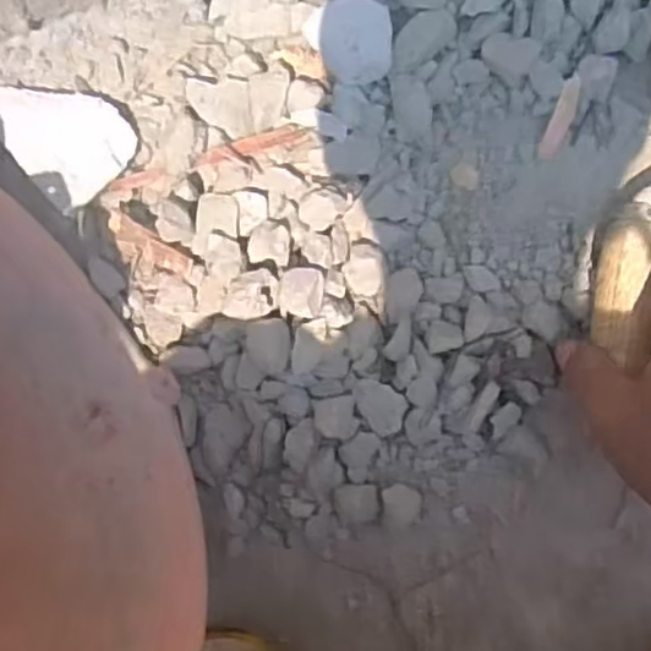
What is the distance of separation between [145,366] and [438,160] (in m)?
0.19

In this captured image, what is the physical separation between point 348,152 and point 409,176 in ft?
0.11

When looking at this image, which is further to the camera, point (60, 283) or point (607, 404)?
point (60, 283)

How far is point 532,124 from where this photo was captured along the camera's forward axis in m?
0.43

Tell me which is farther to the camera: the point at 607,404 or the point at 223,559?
the point at 223,559

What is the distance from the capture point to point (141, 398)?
0.43 metres

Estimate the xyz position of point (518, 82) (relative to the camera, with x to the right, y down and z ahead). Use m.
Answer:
(0.099, -0.125, 0.428)

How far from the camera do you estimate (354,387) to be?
43.1 cm

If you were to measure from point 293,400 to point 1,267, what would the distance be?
16.2 centimetres

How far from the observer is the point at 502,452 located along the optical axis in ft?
1.45

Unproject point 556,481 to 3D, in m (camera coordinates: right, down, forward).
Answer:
(0.125, 0.084, 0.449)

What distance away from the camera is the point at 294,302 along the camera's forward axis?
1.337 feet

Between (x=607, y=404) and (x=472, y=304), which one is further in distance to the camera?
(x=472, y=304)

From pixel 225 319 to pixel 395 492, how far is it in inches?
5.10

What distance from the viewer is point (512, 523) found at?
1.482ft

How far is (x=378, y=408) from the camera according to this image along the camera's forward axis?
43.2 cm

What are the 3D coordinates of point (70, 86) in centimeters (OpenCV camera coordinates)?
(-13.5, -12.6, 43.7)

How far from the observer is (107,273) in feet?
1.46

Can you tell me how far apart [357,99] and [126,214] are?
133 millimetres

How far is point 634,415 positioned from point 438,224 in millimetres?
141

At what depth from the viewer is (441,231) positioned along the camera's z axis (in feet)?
1.44
